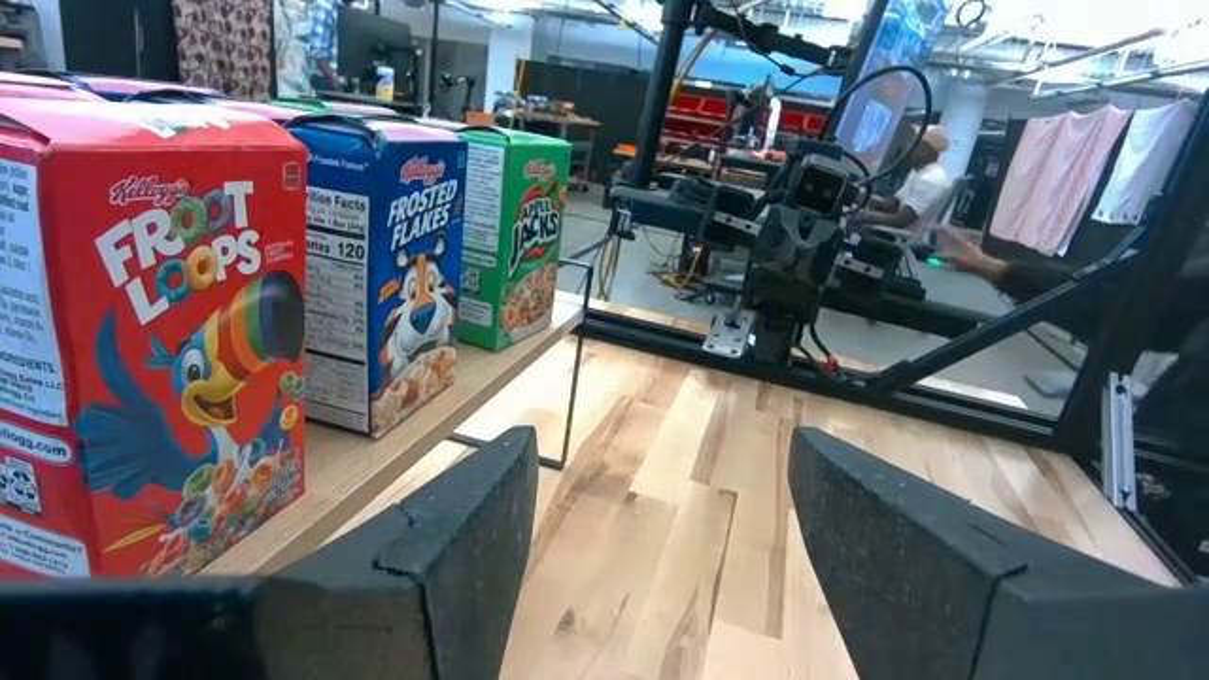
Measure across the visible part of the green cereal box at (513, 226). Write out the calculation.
Physical size ≈ 12.2 cm
Edge pixels: (511, 343), (515, 131)
Size in pixels = √((515 − 511)² + (343 − 131)²) = 212 px
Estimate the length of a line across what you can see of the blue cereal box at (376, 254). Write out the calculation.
Physical size ≈ 12.3 cm
Edge pixels: (376, 121), (376, 435)
Size in pixels = 435 − 121 = 314 px
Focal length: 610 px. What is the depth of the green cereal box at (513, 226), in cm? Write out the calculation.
Distance from the camera = focal length × physical size / size in pixels = 610 × 12.2 / 212 = 35.1 cm
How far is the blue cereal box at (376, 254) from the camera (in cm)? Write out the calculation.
Distance from the camera = focal length × physical size / size in pixels = 610 × 12.3 / 314 = 23.9 cm
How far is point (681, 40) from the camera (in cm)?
120.3
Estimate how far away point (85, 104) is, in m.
0.131
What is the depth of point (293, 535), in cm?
20.0
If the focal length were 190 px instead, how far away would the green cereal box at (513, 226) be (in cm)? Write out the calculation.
Distance from the camera = focal length × physical size / size in pixels = 190 × 12.2 / 212 = 10.9 cm
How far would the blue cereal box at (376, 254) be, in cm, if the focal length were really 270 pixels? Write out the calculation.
Distance from the camera = focal length × physical size / size in pixels = 270 × 12.3 / 314 = 10.6 cm
